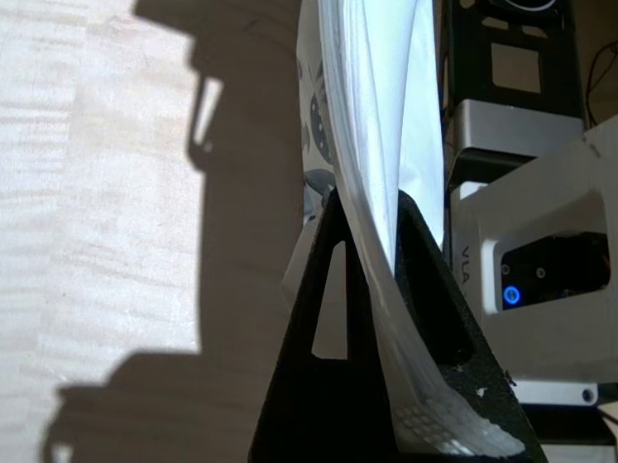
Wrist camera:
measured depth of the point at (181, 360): 27.1 cm
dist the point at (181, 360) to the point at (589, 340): 24.1 cm
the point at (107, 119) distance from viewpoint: 28.9 cm
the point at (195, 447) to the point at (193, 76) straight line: 19.9 cm
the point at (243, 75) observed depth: 32.0 cm
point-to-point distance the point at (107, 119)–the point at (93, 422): 15.3 cm
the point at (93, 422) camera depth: 25.2 cm
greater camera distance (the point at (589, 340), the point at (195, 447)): The point at (589, 340)
